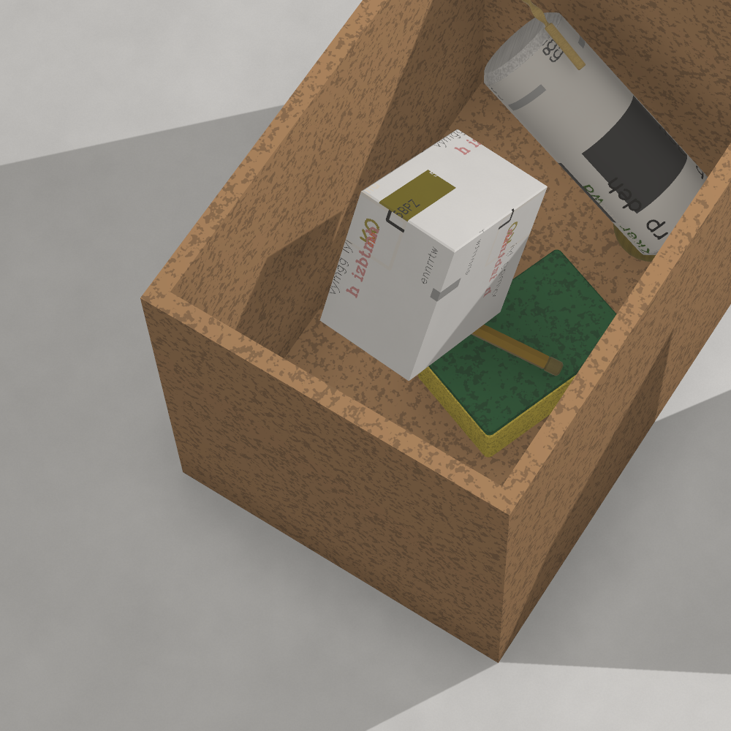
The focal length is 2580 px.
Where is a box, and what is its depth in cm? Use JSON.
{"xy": [431, 253], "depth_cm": 125.5}
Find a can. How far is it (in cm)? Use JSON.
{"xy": [596, 131], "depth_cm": 132.8}
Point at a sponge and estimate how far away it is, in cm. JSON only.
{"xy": [509, 382], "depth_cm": 136.3}
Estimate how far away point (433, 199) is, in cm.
127.4
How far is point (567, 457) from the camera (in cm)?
120.2
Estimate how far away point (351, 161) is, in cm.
133.6
